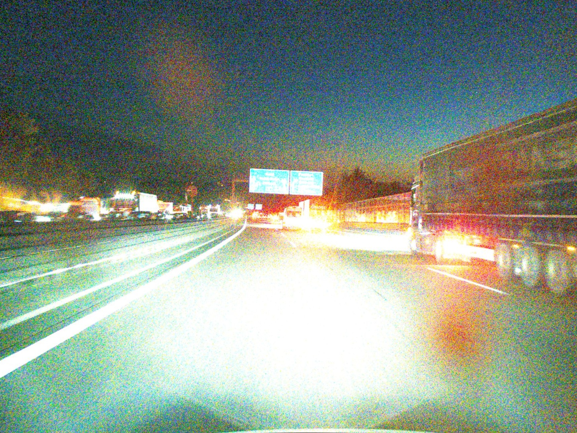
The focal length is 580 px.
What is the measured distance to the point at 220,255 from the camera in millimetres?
22677

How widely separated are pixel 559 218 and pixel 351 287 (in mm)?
4646

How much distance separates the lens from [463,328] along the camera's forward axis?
8058 millimetres

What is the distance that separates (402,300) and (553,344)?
3986 millimetres

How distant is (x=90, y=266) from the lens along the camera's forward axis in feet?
47.6

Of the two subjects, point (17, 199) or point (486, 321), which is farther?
point (17, 199)

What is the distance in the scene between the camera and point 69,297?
10151mm

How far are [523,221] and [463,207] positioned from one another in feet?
14.0

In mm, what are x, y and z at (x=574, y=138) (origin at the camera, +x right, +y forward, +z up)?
(5721, 11473, 1488)

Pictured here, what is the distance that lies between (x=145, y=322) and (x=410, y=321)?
3.87 meters

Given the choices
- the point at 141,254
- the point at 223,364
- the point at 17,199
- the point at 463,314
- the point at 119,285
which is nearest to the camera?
the point at 223,364

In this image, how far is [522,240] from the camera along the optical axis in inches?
549

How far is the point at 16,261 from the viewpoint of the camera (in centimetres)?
920

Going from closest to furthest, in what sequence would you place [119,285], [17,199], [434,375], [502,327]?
1. [434,375]
2. [502,327]
3. [119,285]
4. [17,199]

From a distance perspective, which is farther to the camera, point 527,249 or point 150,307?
point 527,249

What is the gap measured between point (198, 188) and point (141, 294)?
94.6 feet

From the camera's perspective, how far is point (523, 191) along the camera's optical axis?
13.8 meters

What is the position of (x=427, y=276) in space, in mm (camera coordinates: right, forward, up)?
(3695, 15423, -1525)

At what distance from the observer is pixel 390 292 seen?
11957mm

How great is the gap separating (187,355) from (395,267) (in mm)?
12613

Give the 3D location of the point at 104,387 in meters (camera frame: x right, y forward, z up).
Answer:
(-1.64, 5.25, -1.45)

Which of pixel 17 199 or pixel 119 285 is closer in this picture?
pixel 119 285

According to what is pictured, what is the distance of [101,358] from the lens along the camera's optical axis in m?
6.34
